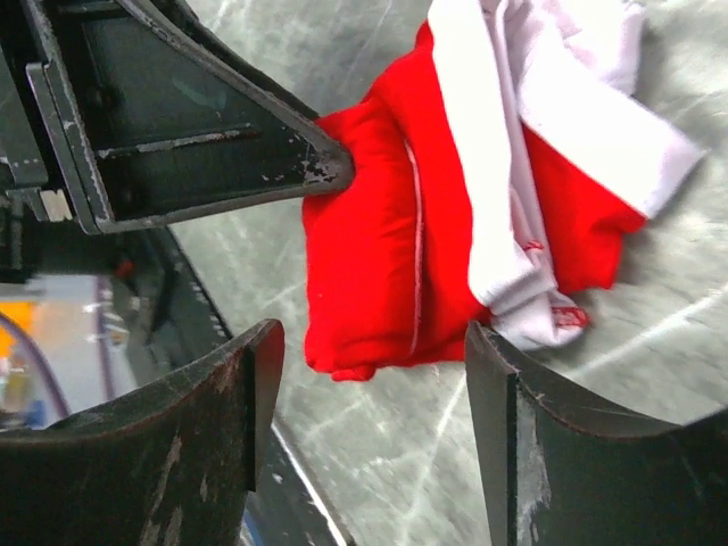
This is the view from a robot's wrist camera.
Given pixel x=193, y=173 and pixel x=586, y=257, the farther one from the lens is pixel x=193, y=173.
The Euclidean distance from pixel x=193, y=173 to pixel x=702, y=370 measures 155 mm.
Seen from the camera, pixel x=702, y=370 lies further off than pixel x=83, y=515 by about 54 mm.
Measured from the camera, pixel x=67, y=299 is 571 mm away.
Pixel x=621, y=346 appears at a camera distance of 128 mm.
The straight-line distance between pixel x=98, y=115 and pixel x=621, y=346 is 163 mm.
